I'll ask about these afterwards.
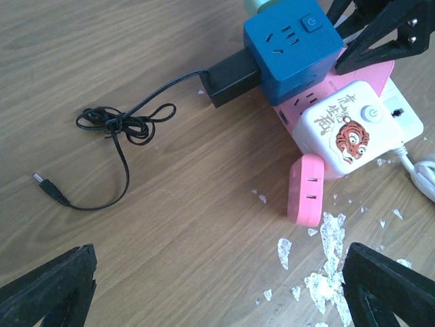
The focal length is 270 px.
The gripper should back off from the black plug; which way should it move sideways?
left
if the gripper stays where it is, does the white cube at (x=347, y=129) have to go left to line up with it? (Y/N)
Y
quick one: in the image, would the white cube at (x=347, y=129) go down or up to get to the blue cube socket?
up
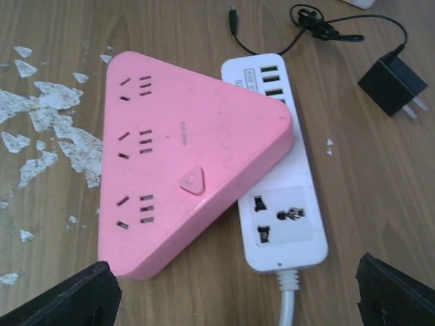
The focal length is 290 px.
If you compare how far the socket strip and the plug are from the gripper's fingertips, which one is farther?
plug
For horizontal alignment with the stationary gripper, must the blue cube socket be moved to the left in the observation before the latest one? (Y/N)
Y
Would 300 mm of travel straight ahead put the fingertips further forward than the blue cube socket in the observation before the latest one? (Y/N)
Y
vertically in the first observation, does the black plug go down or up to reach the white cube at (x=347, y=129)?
down
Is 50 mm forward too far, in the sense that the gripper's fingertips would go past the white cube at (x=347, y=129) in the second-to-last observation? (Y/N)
N
